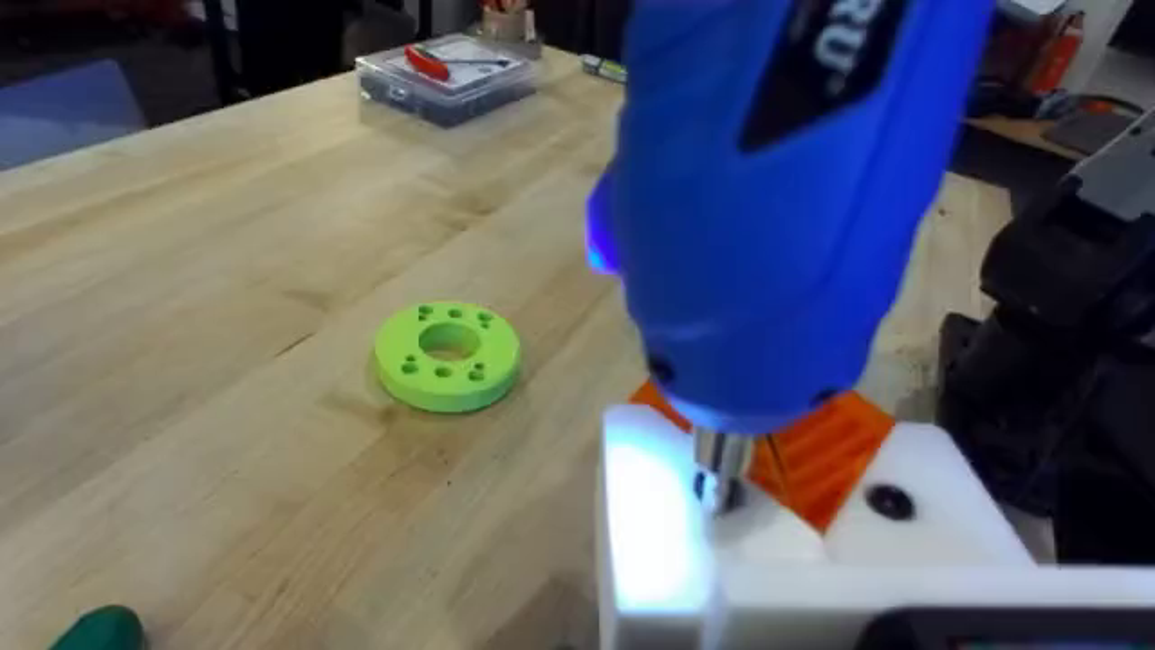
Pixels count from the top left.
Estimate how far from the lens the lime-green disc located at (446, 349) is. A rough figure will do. 42 centimeters.
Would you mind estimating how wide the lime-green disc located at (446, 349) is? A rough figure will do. 8 centimeters.
